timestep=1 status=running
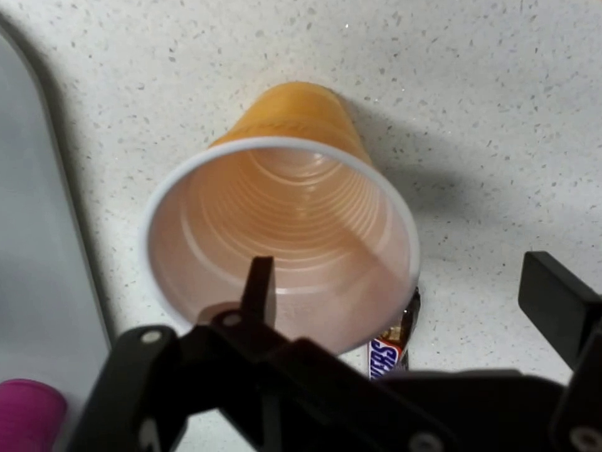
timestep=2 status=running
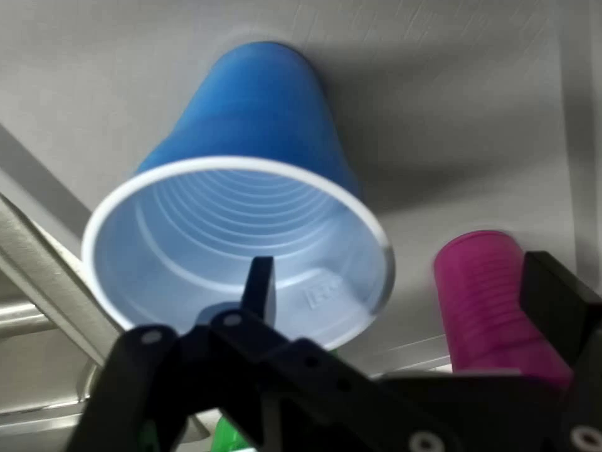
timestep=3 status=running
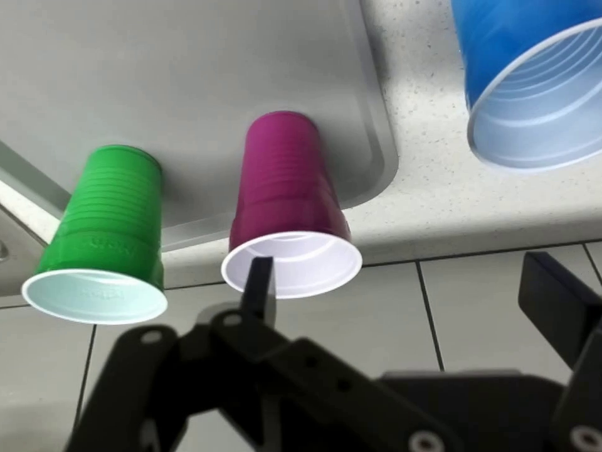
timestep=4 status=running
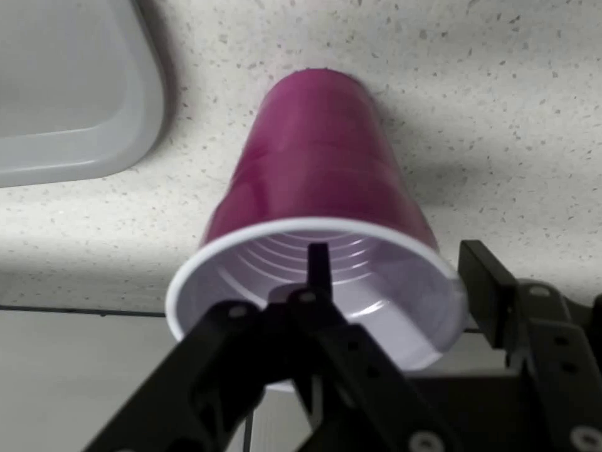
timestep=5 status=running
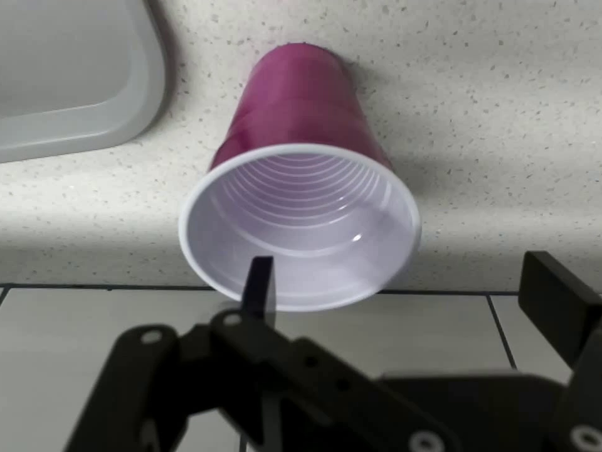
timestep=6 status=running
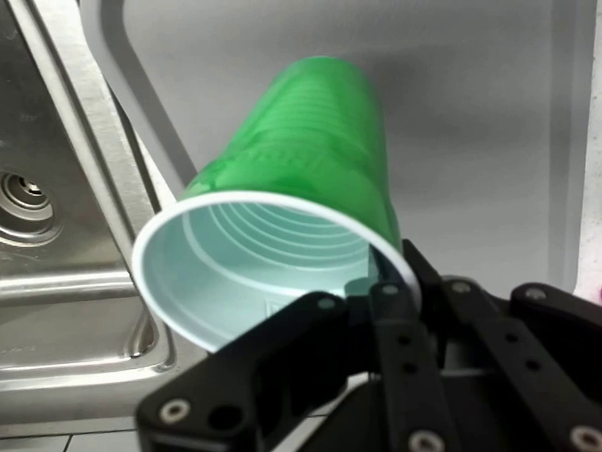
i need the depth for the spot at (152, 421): Approx. 84 mm.
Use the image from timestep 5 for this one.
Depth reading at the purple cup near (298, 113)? Approx. 167 mm.
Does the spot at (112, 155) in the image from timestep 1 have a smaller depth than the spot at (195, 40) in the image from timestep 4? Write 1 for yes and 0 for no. 0
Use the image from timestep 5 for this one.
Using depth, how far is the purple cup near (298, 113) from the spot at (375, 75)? Approx. 106 mm.
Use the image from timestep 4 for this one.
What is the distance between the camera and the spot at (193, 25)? Approx. 196 mm.
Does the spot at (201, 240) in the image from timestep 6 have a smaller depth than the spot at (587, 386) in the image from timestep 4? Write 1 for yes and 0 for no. 0
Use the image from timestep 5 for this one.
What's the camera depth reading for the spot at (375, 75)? Approx. 254 mm.
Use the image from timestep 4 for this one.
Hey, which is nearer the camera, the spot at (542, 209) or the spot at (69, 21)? The spot at (69, 21).
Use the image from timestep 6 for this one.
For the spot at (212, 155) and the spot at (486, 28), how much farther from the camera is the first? Approx. 55 mm.
